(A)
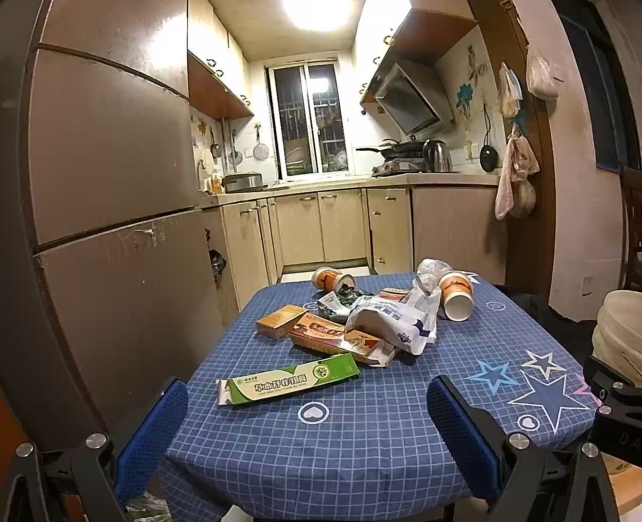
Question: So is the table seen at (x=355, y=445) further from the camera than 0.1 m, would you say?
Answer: Yes.

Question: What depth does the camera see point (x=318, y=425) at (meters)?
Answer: Around 0.286 m.

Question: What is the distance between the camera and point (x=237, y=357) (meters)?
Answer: Around 0.442 m.

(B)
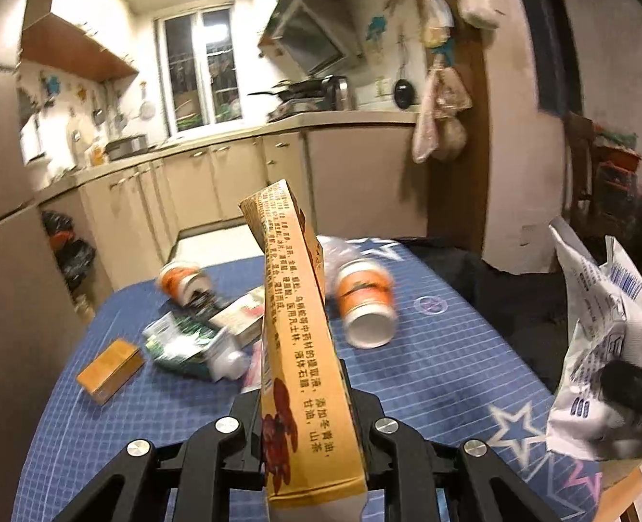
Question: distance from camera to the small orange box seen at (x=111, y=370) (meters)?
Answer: Around 0.260 m.

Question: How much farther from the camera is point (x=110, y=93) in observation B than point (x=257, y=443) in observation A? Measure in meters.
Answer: 1.591 m.

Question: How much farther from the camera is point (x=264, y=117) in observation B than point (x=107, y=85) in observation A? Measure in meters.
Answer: 2.227 m.

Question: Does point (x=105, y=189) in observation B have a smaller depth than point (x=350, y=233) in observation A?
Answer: Yes.

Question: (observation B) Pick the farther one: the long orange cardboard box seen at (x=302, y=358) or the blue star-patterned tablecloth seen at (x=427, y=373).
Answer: The blue star-patterned tablecloth.

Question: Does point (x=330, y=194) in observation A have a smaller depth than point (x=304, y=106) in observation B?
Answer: No.

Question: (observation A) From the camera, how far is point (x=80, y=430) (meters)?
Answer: Around 0.303 m.

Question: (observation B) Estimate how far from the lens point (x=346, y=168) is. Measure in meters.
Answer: Around 1.034 m.

